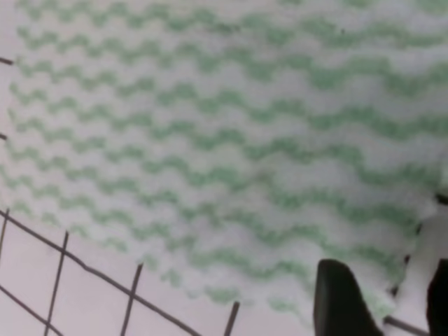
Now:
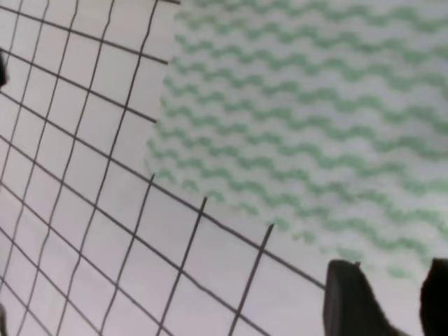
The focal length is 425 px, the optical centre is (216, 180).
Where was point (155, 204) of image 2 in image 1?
[13, 244]
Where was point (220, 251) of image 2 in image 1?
[89, 300]
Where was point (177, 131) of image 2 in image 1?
[29, 150]
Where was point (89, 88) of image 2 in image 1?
out of view
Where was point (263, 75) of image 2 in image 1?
[116, 72]
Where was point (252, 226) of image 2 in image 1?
[121, 266]
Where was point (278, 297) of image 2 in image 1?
out of view
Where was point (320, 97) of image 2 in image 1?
[180, 96]
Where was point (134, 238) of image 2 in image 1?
out of view
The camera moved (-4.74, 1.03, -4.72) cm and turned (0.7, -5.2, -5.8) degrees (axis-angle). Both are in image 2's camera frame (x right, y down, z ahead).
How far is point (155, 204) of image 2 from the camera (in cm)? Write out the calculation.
Same point in image 1: (13, 244)
Lens distortion: small
With the camera's turn undone = (13, 244) rotated by (-0.7, 5.2, 5.8) degrees = (53, 229)
Parallax in x = 53 - 155 = -102 px
Pixels from centre = 53 - 216 = -163 px
Depth = (focal length * move right - pixels from centre * move ahead) / parallax = (425 * (-4.74) - (-163) * (-4.72)) / (-102) = (-2014.5 - 769.36) / (-102) = -2783.86 / (-102) = 27.3 cm
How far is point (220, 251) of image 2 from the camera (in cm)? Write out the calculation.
Same point in image 1: (89, 300)
Lens distortion: small
With the camera's turn undone = (89, 300) rotated by (-0.7, 5.2, 5.8) degrees = (118, 291)
Parallax in x = 118 - 220 = -102 px
Pixels from centre = 118 - 216 = -98 px
Depth = (focal length * move right - pixels from centre * move ahead) / parallax = (425 * (-4.74) - (-98) * (-4.72)) / (-102) = (-2014.5 - 462.56) / (-102) = -2477.06 / (-102) = 24.3 cm
